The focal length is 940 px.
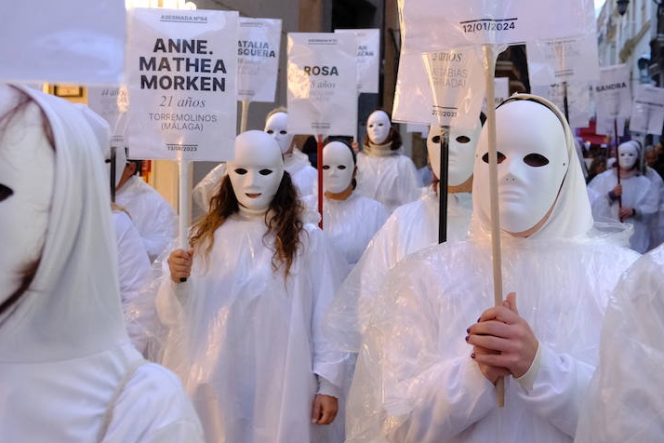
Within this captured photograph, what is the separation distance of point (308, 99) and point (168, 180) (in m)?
3.91

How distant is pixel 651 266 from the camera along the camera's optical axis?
1.82m

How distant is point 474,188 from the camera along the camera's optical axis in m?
3.10

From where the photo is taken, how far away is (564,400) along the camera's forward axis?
2.45 metres

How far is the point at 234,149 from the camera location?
465cm

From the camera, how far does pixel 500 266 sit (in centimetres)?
255

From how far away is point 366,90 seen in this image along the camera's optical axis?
8.48 metres

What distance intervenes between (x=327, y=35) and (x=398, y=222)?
6.71 ft

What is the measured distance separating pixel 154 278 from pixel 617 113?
25.4ft

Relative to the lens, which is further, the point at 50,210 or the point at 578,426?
the point at 578,426

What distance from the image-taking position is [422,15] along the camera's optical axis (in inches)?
108

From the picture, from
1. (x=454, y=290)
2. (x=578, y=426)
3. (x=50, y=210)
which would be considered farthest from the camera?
(x=454, y=290)

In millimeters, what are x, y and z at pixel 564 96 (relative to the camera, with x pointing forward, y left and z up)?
(7843, -1976, 1064)

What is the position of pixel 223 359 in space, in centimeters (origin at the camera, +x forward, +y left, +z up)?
(452, 50, -64)

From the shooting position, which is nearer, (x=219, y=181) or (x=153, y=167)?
(x=219, y=181)

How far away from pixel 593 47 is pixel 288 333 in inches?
162

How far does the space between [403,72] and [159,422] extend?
2.93 metres

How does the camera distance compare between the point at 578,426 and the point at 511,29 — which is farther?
the point at 511,29

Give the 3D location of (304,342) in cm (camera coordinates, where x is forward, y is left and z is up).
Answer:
(455, 12, -57)

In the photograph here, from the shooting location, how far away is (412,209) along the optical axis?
4.91 meters

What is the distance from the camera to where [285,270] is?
15.2 ft

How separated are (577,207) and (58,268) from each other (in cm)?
185

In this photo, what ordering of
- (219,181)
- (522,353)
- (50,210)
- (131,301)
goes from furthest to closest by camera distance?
1. (219,181)
2. (131,301)
3. (522,353)
4. (50,210)
